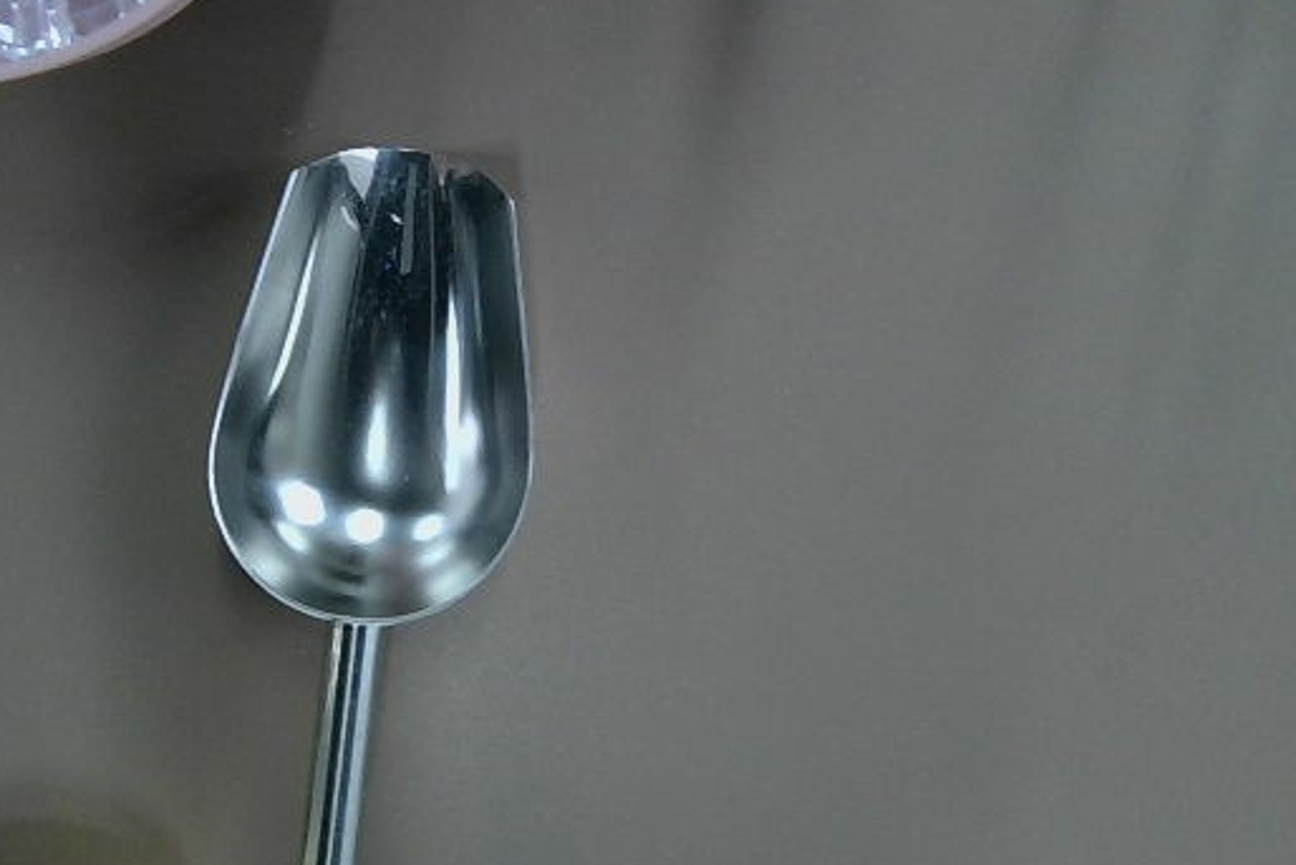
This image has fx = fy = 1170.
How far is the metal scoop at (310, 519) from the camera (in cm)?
35.3
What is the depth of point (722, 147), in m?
0.377
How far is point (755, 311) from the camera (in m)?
0.386
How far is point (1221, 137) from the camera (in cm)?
37.7
